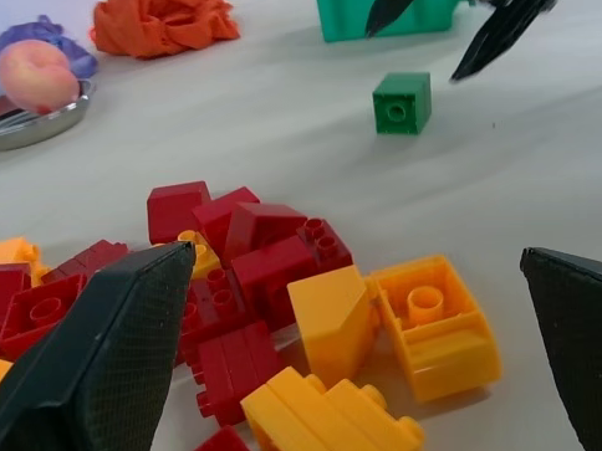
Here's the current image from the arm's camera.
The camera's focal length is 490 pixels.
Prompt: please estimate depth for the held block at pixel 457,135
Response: This photo doesn't show any held block.

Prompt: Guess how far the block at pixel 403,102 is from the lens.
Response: 13.1 in from the camera.

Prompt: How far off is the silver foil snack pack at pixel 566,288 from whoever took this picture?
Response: I can't see the silver foil snack pack here.

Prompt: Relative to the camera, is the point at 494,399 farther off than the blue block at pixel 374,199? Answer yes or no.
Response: I'd need a view that shows the blue block, and this one doesn't.

